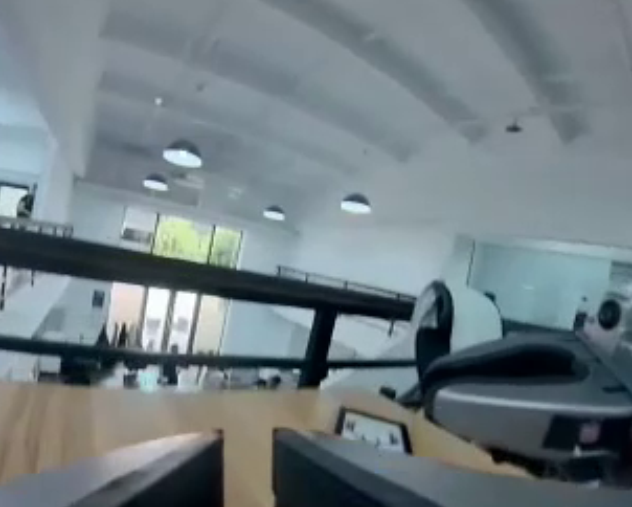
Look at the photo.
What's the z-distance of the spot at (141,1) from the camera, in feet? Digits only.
8.9

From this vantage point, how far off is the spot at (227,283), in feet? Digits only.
2.4

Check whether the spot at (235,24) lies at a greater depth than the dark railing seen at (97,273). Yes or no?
Yes.

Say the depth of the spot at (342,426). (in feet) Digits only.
2.0

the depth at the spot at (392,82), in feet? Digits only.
13.4

